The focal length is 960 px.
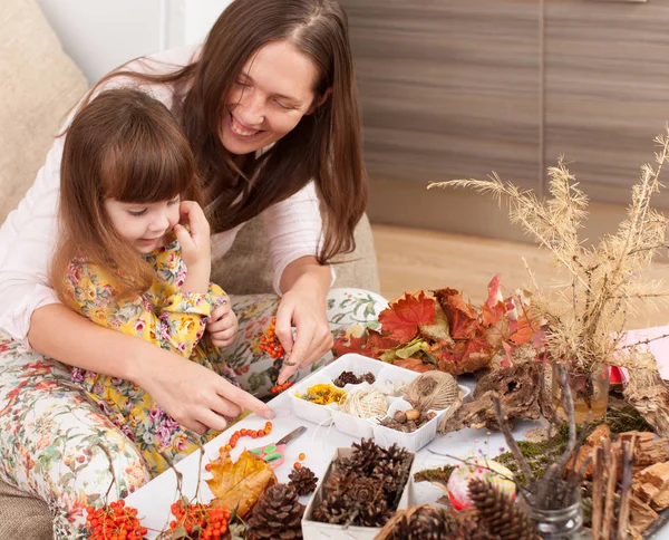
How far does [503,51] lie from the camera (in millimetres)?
3205

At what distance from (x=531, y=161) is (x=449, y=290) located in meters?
1.89

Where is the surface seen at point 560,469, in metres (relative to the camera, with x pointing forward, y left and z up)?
(0.96, -0.23, -0.20)

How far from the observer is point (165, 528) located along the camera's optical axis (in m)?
1.11

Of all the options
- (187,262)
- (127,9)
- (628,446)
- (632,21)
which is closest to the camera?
(628,446)

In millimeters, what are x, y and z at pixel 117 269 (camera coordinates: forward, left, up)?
(1470, 332, 1)

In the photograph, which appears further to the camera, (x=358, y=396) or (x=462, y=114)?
(x=462, y=114)

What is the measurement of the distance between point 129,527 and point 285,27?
85 cm

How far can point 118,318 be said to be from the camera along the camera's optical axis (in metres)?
1.50

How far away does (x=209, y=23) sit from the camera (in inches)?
93.0

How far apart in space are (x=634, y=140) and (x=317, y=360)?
1816 mm

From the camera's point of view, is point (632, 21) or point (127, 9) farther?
point (632, 21)

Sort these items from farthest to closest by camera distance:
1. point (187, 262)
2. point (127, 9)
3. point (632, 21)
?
point (632, 21) → point (127, 9) → point (187, 262)

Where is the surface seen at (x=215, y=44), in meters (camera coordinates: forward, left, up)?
(1.60, 0.20, 0.38)

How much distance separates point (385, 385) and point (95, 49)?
1397 millimetres

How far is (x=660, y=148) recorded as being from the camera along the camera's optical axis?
2971 millimetres

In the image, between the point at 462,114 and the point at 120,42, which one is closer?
the point at 120,42

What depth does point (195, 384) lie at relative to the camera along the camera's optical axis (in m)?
1.38

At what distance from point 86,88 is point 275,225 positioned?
721 millimetres

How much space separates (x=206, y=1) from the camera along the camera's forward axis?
2.32 metres

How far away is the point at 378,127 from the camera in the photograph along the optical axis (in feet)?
11.7

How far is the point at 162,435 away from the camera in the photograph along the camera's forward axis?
5.02 feet

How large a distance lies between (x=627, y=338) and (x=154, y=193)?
2.40ft
